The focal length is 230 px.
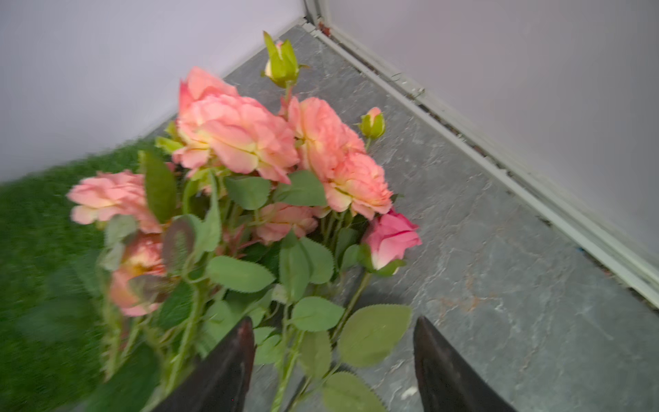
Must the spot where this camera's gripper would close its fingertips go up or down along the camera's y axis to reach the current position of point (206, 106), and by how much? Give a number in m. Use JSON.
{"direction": "up", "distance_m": 0.102}

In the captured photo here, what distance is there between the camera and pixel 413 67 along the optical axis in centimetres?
32.2

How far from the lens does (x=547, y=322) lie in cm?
18.7

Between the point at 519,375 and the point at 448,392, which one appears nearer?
the point at 448,392

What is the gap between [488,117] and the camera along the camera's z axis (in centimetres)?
27.2

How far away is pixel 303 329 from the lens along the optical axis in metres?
0.181

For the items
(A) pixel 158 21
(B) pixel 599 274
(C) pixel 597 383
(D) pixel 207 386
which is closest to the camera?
(D) pixel 207 386

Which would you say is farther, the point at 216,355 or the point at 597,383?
the point at 597,383

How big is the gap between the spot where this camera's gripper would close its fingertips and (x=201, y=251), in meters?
0.096

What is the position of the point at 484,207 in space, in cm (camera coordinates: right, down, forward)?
(15.5, 0.5, 23.0)

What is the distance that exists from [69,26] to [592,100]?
21.79 inches

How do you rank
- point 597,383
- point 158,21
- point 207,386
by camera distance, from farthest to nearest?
1. point 158,21
2. point 597,383
3. point 207,386

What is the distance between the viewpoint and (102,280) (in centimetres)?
17.5

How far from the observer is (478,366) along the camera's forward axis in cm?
18.7

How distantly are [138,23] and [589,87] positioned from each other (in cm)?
50.1

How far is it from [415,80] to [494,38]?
110mm

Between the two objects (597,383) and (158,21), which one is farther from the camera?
(158,21)

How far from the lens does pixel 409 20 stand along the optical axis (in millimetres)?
293

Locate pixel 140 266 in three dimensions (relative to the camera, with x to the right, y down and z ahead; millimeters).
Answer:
(-143, 46, 174)

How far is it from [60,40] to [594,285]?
602 millimetres

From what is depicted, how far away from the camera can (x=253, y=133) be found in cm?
13.4

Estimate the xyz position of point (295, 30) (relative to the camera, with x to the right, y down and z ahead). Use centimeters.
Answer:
(-5.8, -27.3, 39.5)

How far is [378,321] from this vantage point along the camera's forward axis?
0.200 metres

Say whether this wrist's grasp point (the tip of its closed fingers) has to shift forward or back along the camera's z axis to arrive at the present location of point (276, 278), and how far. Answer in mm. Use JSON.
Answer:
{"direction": "forward", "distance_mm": 86}

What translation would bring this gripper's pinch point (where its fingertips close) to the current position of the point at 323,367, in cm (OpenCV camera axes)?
(-0.6, 7.8, 9.7)

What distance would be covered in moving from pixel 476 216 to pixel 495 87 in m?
0.135

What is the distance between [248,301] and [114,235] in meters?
0.108
